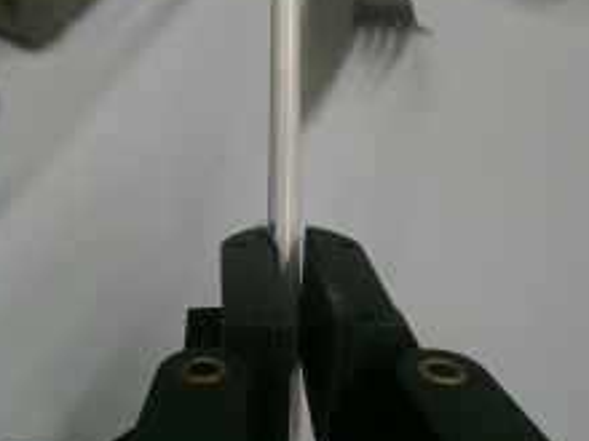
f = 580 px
Which of the point at column 41, row 116 and the point at column 25, row 388 is at the front, depth-wise?
The point at column 25, row 388
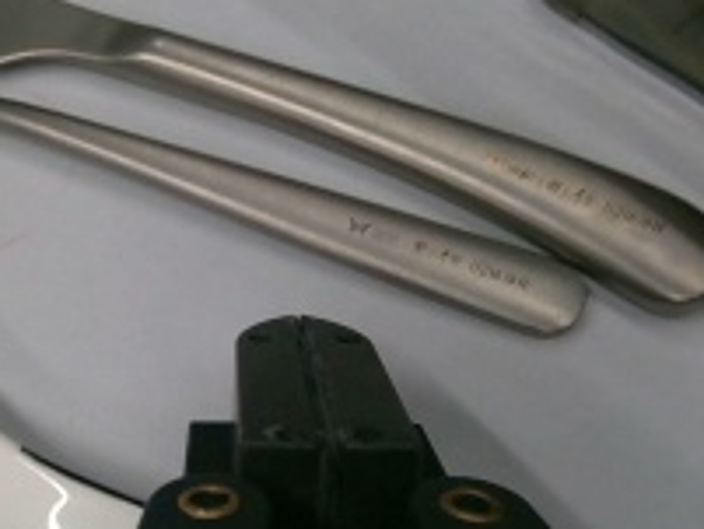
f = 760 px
Which of the point at column 677, row 520 and the point at column 281, row 229 is at the front, depth-wise?
The point at column 677, row 520
